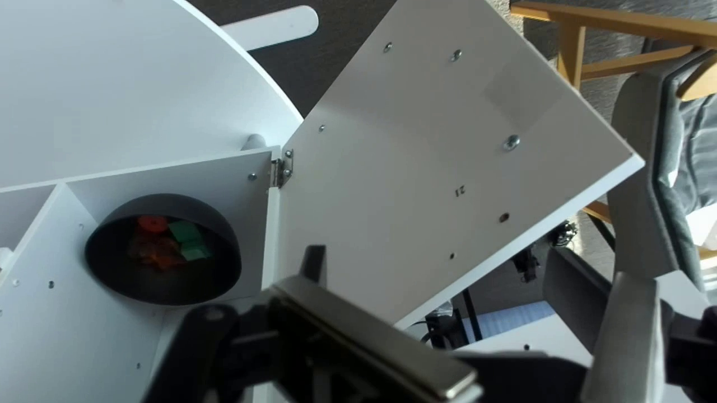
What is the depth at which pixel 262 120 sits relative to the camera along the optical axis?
542 millimetres

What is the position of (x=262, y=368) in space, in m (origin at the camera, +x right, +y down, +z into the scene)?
(-0.026, 0.043, 0.108)

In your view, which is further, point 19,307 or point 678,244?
point 678,244

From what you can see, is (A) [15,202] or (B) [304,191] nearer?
(B) [304,191]

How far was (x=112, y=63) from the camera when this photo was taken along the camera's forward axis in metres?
0.469

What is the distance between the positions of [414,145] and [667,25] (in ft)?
3.111

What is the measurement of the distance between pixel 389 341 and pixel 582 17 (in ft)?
3.889

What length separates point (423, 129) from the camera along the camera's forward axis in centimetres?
26.6

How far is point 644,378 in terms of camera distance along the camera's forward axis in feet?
0.252

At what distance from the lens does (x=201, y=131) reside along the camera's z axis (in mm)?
541

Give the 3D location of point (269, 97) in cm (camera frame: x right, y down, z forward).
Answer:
(-11.6, -13.6, 52.5)

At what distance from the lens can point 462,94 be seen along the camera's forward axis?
0.803ft

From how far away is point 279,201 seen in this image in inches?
16.47

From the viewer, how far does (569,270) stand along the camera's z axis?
146 mm

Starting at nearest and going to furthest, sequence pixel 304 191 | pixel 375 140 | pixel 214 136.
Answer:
pixel 375 140
pixel 304 191
pixel 214 136

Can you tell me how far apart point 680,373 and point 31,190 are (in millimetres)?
589

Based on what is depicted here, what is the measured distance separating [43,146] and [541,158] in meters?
0.593

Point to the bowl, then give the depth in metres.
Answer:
(162, 252), 0.530 metres
